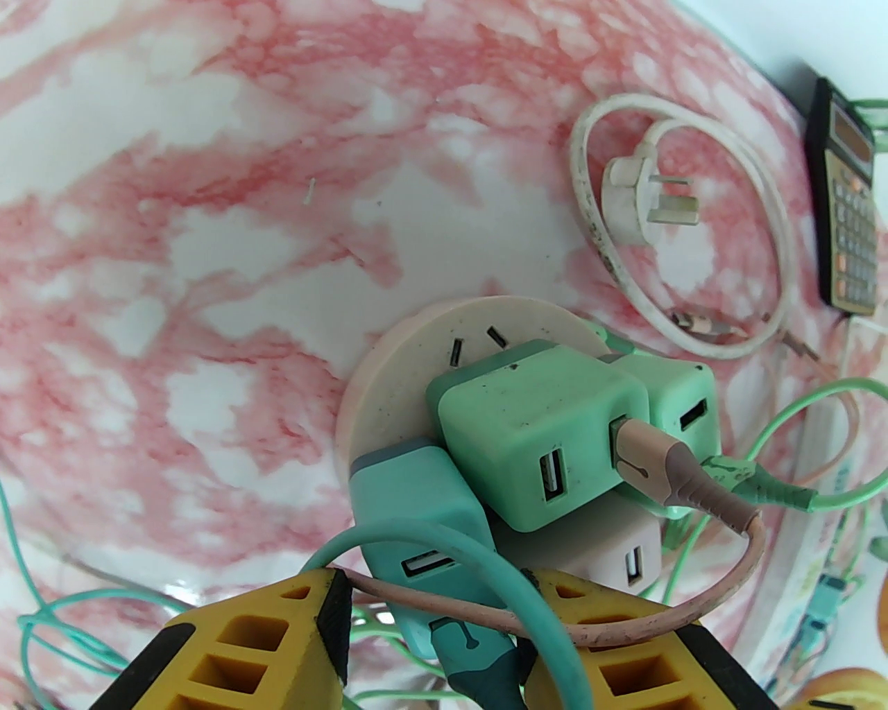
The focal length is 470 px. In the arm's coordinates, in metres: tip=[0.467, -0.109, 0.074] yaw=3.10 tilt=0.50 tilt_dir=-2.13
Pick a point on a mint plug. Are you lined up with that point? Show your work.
Mint plug: at (526, 430)
Going straight down, the gripper lands at: (406, 572)
Gap right in the image ≈ 0.026 m
Gap up in the image ≈ 0.030 m
Image right, in the arm's axes = (cos(yaw), sin(yaw)) = (cos(3.10), sin(3.10)) = (-0.999, 0.042)
Image up, in the arm's axes = (-sin(yaw), cos(yaw)) = (-0.042, -0.999)
Move = gap right × image right + gap up × image up = 0.026 × (-0.999, 0.042) + 0.030 × (-0.042, -0.999) = (-0.027, -0.029) m
New position = tip + move = (0.467, -0.109) + (-0.027, -0.029) = (0.440, -0.138) m
Distance to move = √((-0.027)² + (-0.029)²) = 0.040 m
Lined up (within 0.02 m)? 0.040 ≥ 0.02, so no
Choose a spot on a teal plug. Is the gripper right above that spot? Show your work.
Teal plug: at (417, 499)
Going straight down, the gripper lands at: (406, 572)
Gap right in the image ≈ 0.004 m
Gap up in the image ≈ 0.014 m
Image right, in the arm's axes = (cos(yaw), sin(yaw)) = (cos(3.10), sin(3.10)) = (-0.999, 0.042)
Image up, in the arm's axes = (-sin(yaw), cos(yaw)) = (-0.042, -0.999)
Move = gap right × image right + gap up × image up = 0.004 × (-0.999, 0.042) + 0.014 × (-0.042, -0.999) = (-0.005, -0.014) m
New position = tip + move = (0.467, -0.109) + (-0.005, -0.014) = (0.462, -0.123) m
Distance to move = √((-0.005)² + (-0.014)²) = 0.015 m
Lined up (within 0.02 m)? 0.015 < 0.02, so yes
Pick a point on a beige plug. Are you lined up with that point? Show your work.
Beige plug: at (611, 548)
Going straight down, the gripper lands at: (406, 572)
Gap right in the image ≈ 0.049 m
Gap up in the image ≈ 0.000 m
Image right, in the arm's axes = (cos(yaw), sin(yaw)) = (cos(3.10), sin(3.10)) = (-0.999, 0.042)
Image up, in the arm's axes = (-sin(yaw), cos(yaw)) = (-0.042, -0.999)
Move = gap right × image right + gap up × image up = 0.049 × (-0.999, 0.042) + 0.000 × (-0.042, -0.999) = (-0.049, 0.002) m
New position = tip + move = (0.467, -0.109) + (-0.049, 0.002) = (0.418, -0.107) m
Distance to move = √((-0.049)² + 0.002²) = 0.049 m
Lined up (within 0.02 m)? 0.049 ≥ 0.02, so no
